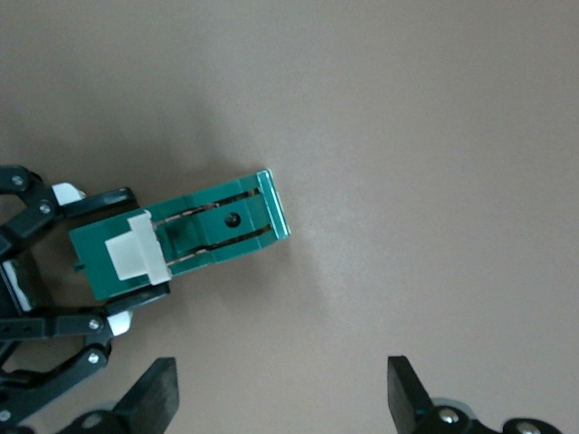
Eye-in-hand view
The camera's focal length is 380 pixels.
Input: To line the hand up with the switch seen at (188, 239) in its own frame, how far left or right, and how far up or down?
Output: left 5.6 centimeters; up 5.1 centimeters
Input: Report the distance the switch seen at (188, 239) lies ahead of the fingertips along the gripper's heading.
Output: 5.9 centimeters
